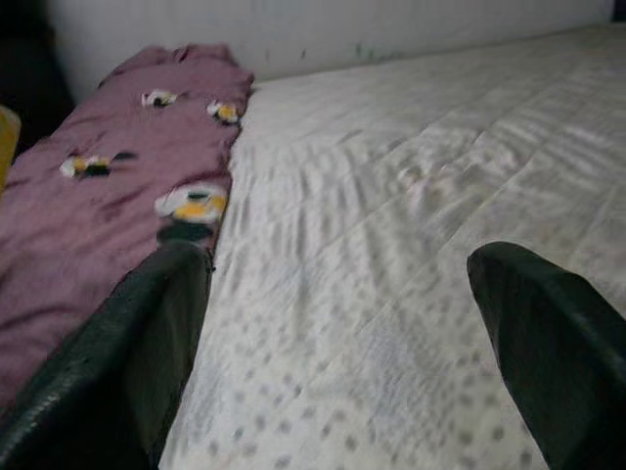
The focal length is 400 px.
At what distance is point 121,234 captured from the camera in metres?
0.436

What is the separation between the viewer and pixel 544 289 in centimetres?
7.3

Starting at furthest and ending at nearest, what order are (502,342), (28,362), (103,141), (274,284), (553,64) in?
(553,64)
(103,141)
(274,284)
(28,362)
(502,342)

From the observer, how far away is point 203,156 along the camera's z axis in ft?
2.078

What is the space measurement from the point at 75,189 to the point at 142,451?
640mm

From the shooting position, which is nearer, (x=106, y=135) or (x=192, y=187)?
(x=192, y=187)

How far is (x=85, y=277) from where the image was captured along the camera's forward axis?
13.39 inches

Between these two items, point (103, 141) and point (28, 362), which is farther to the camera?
point (103, 141)

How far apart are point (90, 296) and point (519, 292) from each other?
0.326 meters

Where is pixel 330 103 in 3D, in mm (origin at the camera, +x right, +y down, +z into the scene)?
(39, -295, 924)

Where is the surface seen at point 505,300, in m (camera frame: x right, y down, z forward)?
(0.042, 0.015, 0.087)

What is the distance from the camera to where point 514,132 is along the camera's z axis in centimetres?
59.9

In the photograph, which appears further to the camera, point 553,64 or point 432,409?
point 553,64

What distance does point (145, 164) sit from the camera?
25.72 inches

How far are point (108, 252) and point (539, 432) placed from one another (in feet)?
1.377

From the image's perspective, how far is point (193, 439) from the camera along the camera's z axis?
0.236 metres

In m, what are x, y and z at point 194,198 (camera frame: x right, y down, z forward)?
(-0.149, -0.040, 0.498)

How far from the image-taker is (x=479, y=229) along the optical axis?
1.266ft

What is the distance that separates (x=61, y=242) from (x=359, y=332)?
35.2 centimetres

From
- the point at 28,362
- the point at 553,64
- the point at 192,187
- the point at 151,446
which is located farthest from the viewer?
the point at 553,64

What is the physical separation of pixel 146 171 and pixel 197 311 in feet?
1.930

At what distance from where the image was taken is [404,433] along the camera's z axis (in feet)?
0.729

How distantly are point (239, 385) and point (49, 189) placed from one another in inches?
21.21
